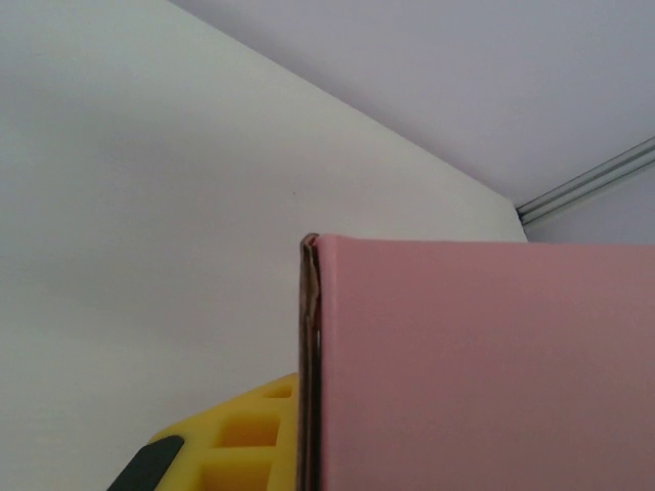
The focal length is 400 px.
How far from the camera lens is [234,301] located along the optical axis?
27.4 cm

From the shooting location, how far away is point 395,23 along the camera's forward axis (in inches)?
17.90

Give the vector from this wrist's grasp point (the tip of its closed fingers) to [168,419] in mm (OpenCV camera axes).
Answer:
(-86, 59, 121)

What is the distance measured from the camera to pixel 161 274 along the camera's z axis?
248 millimetres

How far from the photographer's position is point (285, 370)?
0.28 m

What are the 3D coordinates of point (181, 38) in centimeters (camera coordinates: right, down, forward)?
(-12.7, -18.5, 35.6)

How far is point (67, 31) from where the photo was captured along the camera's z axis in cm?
28.1

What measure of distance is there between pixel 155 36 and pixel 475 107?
442mm

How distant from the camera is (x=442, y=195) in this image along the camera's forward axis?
1.858ft

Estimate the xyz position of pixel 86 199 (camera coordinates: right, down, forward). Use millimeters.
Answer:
(-142, -27, 238)

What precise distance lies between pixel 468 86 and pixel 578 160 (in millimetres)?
310

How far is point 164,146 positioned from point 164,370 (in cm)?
16.1

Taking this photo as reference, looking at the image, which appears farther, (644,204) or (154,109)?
(644,204)

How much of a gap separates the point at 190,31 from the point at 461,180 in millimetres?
443

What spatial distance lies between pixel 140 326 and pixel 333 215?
20.9 centimetres

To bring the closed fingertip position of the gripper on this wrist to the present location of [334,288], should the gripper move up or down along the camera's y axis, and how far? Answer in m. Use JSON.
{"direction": "up", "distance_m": 0.028}

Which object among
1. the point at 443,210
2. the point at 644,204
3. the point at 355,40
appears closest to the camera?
the point at 355,40

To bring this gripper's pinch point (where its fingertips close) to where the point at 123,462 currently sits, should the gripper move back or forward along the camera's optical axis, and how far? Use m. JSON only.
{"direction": "forward", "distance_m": 0.099}

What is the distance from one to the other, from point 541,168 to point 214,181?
0.64 m

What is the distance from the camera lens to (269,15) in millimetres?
434

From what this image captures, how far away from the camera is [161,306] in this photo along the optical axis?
239mm

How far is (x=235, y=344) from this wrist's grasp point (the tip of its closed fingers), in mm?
179

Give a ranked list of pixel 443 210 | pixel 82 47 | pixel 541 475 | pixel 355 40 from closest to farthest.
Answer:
pixel 541 475
pixel 82 47
pixel 355 40
pixel 443 210

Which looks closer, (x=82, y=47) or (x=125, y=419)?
(x=125, y=419)

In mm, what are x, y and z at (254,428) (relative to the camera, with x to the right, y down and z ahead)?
(-12, 33, 71)

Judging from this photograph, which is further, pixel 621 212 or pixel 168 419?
pixel 621 212

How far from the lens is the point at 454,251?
0.06 metres
